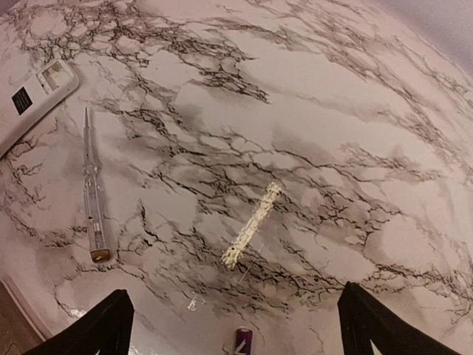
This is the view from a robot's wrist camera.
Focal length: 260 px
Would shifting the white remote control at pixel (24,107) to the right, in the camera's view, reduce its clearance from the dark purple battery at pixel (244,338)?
Yes.

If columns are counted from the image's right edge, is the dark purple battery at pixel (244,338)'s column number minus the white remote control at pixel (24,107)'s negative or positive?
Negative.

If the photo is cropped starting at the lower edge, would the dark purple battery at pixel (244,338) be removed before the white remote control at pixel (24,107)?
Yes.

